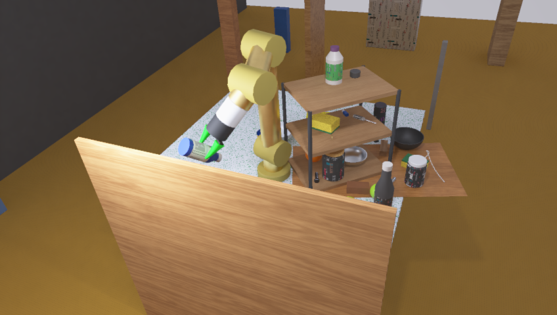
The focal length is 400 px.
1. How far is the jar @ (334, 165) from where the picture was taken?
The distance between the camera and the jar @ (334, 165) comes out to 1.46 m.
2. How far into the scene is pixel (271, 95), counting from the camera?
Pixel (271, 95) lies at roughly 1.19 m from the camera.
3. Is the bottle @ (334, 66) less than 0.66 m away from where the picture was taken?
no
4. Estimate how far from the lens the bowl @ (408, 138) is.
The z-distance from the camera to the bowl @ (408, 138) is 1.73 m.
